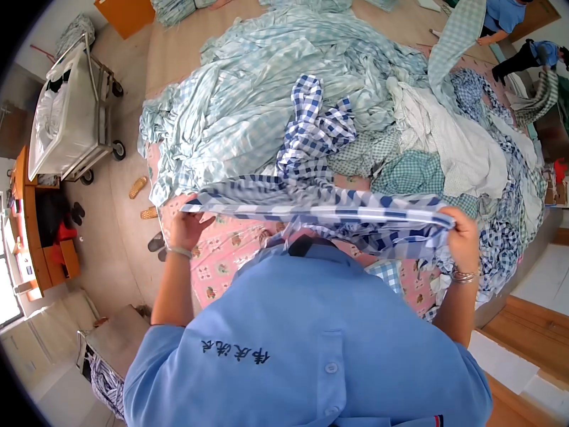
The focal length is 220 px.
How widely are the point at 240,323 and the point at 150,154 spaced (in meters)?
1.52

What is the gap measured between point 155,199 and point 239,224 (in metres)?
0.63

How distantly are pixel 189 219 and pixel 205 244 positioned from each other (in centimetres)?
88.9

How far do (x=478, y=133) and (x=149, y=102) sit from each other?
93.13 inches

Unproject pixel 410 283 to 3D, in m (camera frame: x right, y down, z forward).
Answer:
(0.913, 0.519, 1.342)

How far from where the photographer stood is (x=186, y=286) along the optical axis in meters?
0.44

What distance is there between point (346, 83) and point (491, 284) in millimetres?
1755

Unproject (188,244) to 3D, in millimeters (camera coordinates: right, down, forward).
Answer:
(-226, 71, 476)

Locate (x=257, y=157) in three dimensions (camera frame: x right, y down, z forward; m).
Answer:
(-0.149, -0.303, 1.167)

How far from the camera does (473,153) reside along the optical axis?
38.69 inches

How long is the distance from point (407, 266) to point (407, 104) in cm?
112.6

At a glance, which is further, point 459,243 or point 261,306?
point 459,243

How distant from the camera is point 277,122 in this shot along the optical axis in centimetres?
108.9

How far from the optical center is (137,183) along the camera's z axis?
150.3 centimetres

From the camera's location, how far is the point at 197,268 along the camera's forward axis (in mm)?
1322

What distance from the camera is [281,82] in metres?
1.02

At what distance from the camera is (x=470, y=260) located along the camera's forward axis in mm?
247

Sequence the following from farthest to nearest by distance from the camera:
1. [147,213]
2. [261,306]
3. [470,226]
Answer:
[147,213]
[470,226]
[261,306]

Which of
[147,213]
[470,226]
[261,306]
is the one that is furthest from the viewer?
[147,213]

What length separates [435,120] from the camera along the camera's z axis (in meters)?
1.06

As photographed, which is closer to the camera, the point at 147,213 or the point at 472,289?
the point at 472,289

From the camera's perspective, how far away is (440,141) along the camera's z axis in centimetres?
107.3
